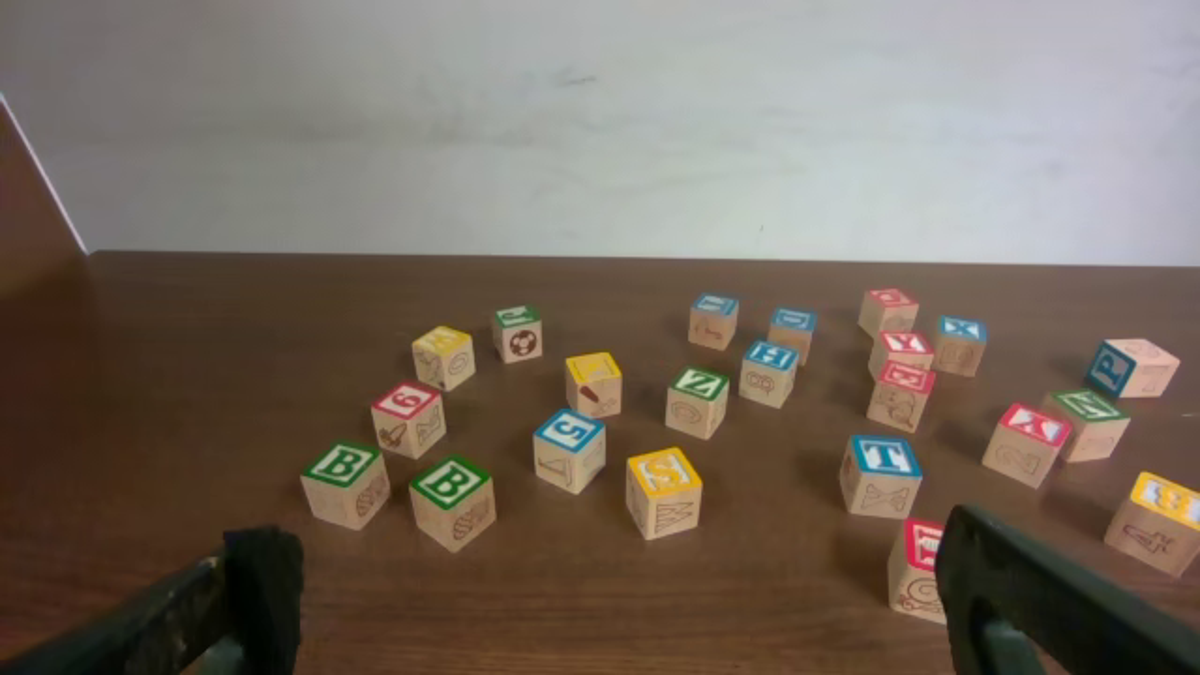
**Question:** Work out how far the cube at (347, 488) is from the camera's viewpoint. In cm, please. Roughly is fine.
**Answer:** 30 cm.

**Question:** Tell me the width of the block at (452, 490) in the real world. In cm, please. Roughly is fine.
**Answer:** 5 cm, roughly.

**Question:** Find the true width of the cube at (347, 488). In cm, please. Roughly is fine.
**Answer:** The cube at (347, 488): about 5 cm.

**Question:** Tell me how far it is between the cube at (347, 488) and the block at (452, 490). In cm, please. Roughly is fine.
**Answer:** My estimate is 5 cm.

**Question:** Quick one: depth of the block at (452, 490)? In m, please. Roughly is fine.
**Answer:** Roughly 0.30 m from the viewpoint.

